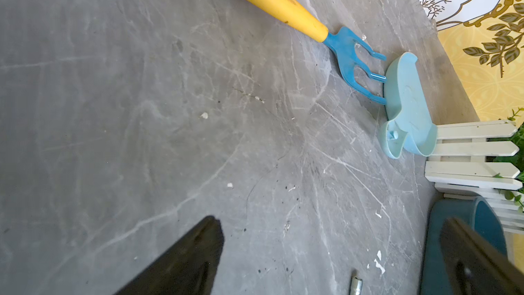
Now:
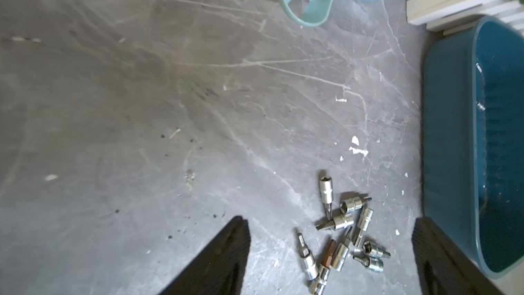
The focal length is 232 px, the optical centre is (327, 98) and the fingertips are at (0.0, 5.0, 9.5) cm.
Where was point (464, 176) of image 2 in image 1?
out of view
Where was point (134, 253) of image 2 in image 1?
[237, 272]
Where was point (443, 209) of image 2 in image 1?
out of view
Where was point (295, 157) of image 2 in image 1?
[343, 247]
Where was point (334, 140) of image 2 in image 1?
[367, 247]
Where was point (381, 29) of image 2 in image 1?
[409, 174]
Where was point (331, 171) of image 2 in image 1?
[359, 273]
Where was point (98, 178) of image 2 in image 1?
[247, 199]
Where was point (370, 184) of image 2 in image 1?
out of view
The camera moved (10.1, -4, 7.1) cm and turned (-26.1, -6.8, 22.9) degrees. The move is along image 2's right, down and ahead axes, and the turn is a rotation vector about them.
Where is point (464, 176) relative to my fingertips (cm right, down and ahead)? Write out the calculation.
Same point in image 1: out of view, so can't triangulate
Depth ≈ 21.6 cm
Right of the camera ≈ 12.8 cm
Down from the camera ≈ 6.8 cm
Offset = (right, down, depth) − fingertips = (12.8, 6.8, 21.6) − (0.0, 5.0, 9.5) = (12.8, 1.8, 12.1) cm
Between the fingers? no
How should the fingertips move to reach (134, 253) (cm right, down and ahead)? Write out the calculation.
Same point in image 1: (237, 272)
Lens distortion: small
Corrected for the turn = (237, 272) rotated by (26.1, 6.8, -22.9) degrees = (321, 153)
Shift in x = 321 − 134 = 187 px
Pixels from centre = 321 − 327 = -6 px
Depth = (focal length × move right − pixels from centre × move ahead) / shift = (232 × 10.1 − (-6) × 7.1) / 187 = (2343.2 − (-42.6)) / 187 = 2385.8 / 187 = 12.8 cm
Right of the camera ≈ -10.7 cm
Down from the camera ≈ 8.1 cm
Offset = (right, down, depth) − fingertips = (-10.7, 8.1, 12.8) − (0.0, 5.0, 9.5) = (-10.7, 3.1, 3.3) cm
Between the fingers? no
